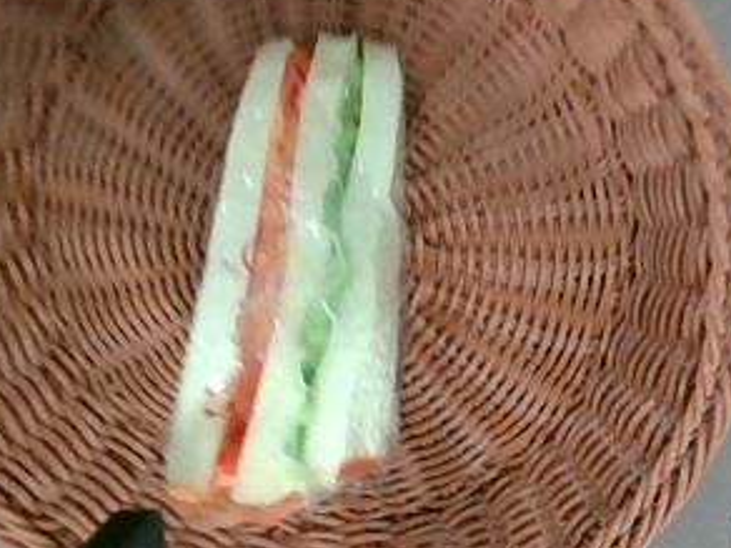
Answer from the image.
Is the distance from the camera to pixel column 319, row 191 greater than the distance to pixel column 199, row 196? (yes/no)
no
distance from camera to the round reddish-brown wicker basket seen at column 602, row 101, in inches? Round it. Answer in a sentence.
Its depth is about 13 in.
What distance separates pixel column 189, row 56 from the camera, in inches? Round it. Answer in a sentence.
Its depth is about 14 in.
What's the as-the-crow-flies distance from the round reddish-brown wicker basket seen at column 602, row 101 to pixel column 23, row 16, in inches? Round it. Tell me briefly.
8 in
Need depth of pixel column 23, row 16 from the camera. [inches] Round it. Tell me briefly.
Roughly 13 in from the viewpoint.
